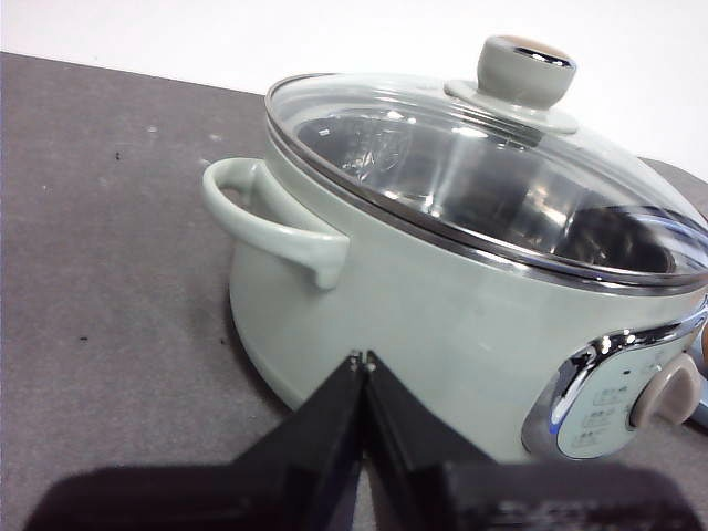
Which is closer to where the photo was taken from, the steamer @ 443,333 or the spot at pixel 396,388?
The spot at pixel 396,388.

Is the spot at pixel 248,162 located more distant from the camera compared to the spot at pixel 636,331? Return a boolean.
True

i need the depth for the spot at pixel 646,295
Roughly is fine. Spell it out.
Eight inches.

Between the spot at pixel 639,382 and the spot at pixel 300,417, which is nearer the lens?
The spot at pixel 300,417.

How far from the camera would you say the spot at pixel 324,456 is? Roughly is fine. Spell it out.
Three inches.

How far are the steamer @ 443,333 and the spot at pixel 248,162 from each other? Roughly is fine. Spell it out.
Five inches.

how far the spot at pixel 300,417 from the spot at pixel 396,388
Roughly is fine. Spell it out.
One inch.

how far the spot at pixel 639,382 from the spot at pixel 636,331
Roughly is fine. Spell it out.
One inch.

